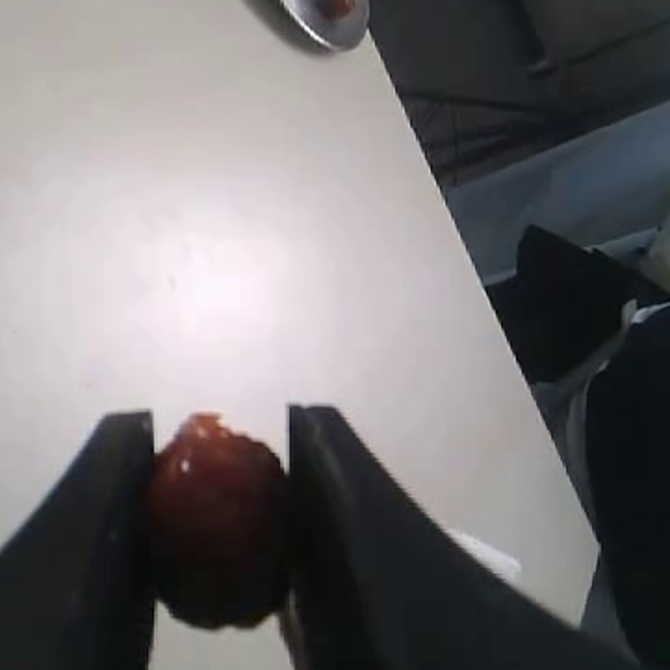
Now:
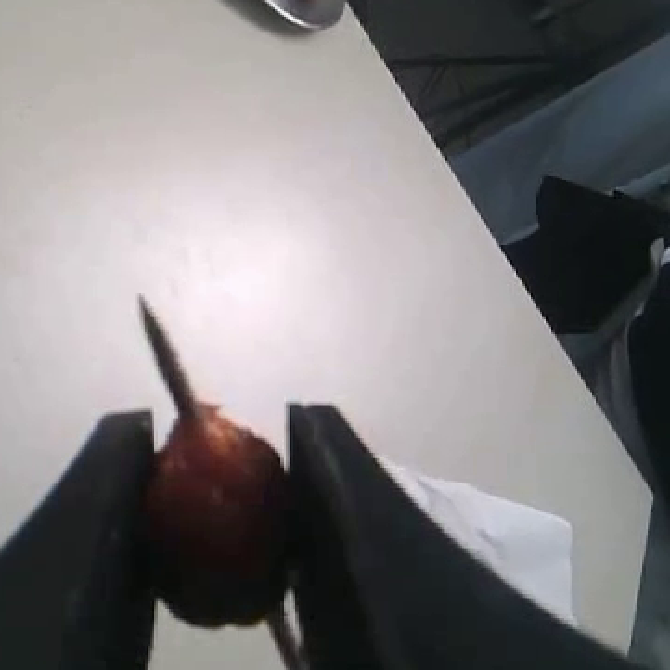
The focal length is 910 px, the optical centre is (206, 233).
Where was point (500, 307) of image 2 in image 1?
[477, 345]
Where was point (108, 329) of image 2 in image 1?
[107, 316]
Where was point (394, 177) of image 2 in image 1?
[392, 205]
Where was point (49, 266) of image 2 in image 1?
[57, 246]
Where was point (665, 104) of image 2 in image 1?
[651, 170]
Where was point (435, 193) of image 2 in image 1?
[428, 226]
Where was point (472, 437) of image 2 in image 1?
[437, 468]
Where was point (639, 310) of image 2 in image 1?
[602, 366]
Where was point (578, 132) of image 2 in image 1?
[563, 186]
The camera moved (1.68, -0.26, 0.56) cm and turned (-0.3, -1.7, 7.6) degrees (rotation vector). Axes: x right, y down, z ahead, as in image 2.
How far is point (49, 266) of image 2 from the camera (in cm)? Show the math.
In image 1: (57, 246)
Lens distortion: small
With the camera's turn undone = (57, 246) rotated by (0.3, 1.7, -7.6) degrees = (87, 259)
Parallax in x = 87 - 49 = 38 px
Pixels from centre = 87 - 206 = -119 px
Depth = (focal length × move right - pixels from centre × move ahead) / parallax = (910 × 1.68 - (-119) × 0.56) / 38 = (1528.8 - (-66.64)) / 38 = 1595.44 / 38 = 42.0 cm
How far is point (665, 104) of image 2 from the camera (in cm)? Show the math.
In image 1: (651, 170)
Lens distortion: small
With the camera's turn undone = (651, 170) rotated by (0.3, 1.7, -7.6) degrees = (672, 103)
Parallax in x = 672 - 665 = 7 px, too small to triangulate
Estimated depth ≈ 187.9 cm
